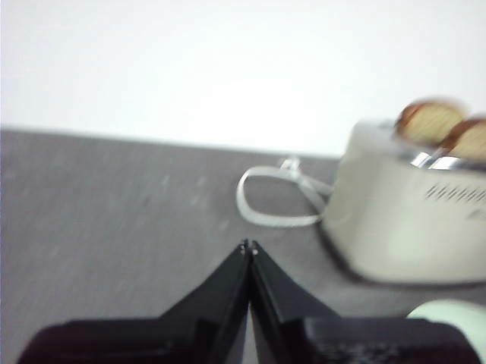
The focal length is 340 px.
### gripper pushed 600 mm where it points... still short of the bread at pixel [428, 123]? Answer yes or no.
No

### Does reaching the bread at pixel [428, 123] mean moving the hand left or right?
Right

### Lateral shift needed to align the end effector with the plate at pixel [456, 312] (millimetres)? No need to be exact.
Right 243 mm

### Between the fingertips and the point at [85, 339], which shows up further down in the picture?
The point at [85, 339]

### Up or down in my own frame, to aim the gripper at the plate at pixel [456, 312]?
Down

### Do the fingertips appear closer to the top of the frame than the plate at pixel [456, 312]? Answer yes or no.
Yes

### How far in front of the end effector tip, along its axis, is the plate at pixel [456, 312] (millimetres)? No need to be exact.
Roughly 209 mm

